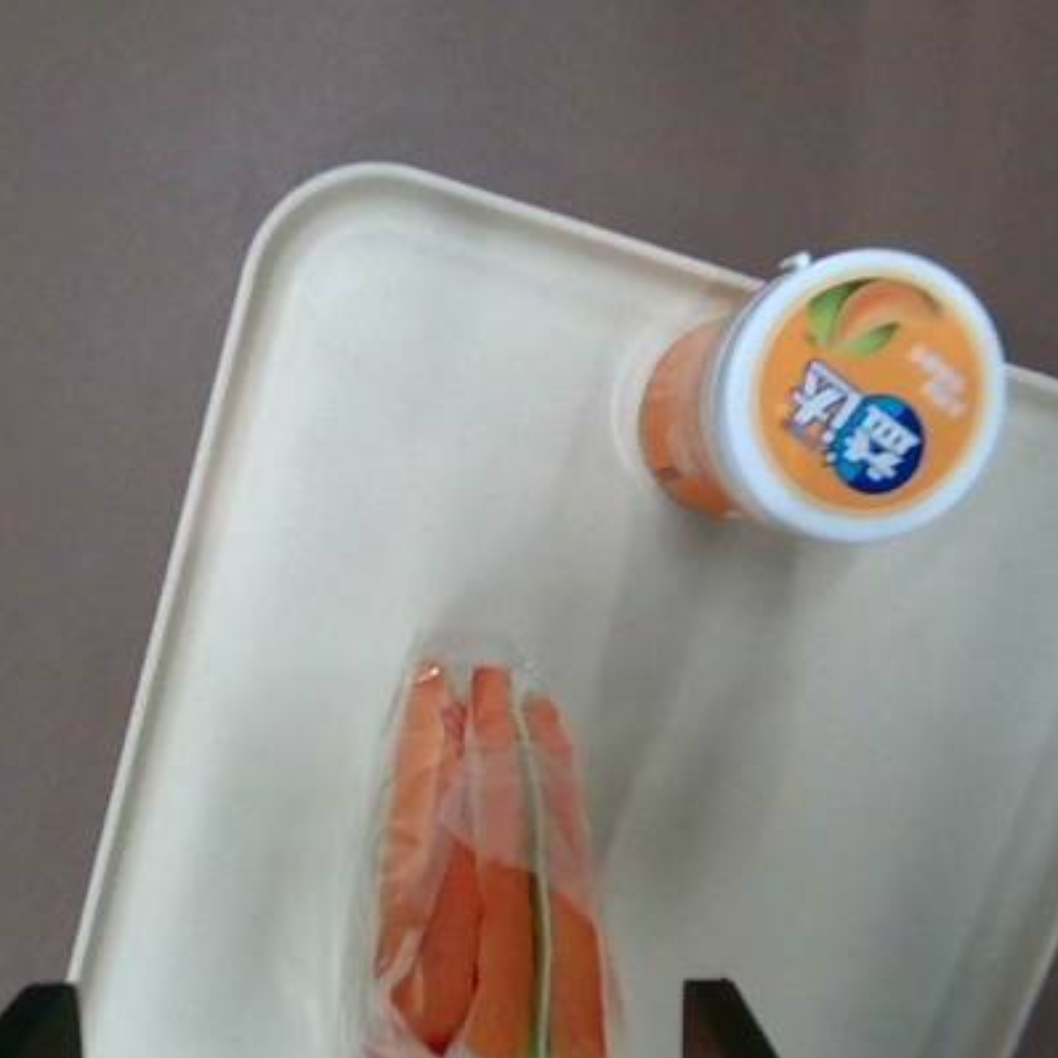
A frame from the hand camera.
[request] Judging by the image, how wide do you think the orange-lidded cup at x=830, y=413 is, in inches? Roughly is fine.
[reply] ~2 in.
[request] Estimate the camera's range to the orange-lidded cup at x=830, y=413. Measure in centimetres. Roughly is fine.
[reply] ~19 cm.
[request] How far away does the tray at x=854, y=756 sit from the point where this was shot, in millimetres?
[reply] ~287 mm.
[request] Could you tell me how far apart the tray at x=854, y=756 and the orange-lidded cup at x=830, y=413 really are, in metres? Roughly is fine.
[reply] ~0.13 m.
